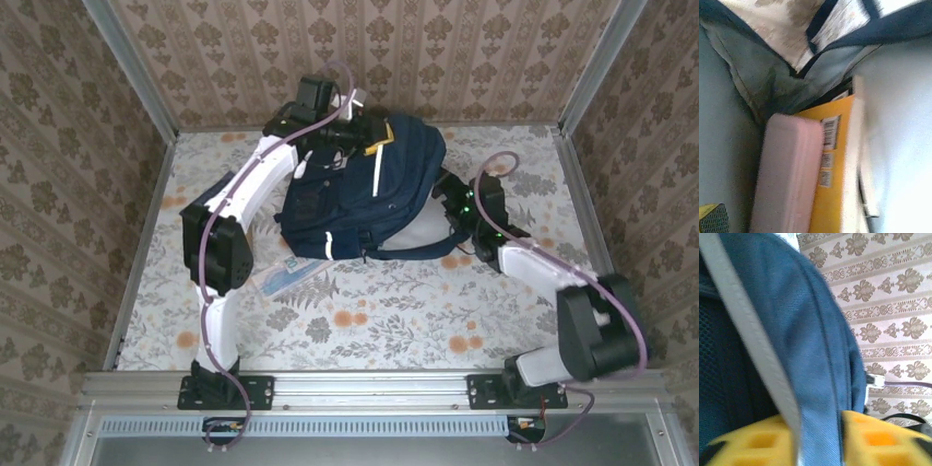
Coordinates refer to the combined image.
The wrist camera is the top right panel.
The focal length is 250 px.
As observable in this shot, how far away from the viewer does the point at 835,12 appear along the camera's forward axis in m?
0.396

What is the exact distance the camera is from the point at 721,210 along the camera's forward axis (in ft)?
0.303

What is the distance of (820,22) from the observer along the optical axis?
0.427 meters

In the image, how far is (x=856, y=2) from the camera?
0.347 m

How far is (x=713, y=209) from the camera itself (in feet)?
0.285

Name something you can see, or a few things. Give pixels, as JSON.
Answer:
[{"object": "yellow book", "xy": [832, 177]}, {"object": "pink case", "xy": [781, 190]}]

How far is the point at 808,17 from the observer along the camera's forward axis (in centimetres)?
45.1

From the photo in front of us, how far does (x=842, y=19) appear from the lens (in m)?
0.375

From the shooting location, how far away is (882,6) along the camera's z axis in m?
0.299
